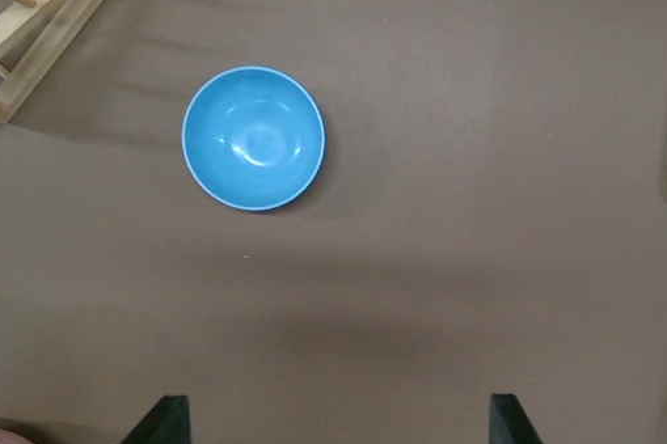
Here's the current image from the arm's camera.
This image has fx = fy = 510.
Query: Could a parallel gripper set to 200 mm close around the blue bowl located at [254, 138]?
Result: Yes
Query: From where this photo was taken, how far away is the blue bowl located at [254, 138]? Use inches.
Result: Close to 20.1 in.
